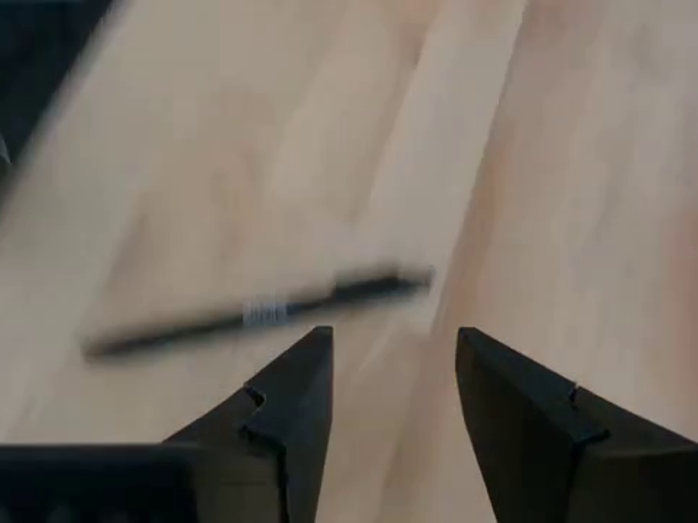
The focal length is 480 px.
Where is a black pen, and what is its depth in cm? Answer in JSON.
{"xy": [386, 284], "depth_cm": 19.9}
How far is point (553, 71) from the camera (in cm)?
24.0
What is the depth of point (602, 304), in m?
0.21
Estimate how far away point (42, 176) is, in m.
0.20
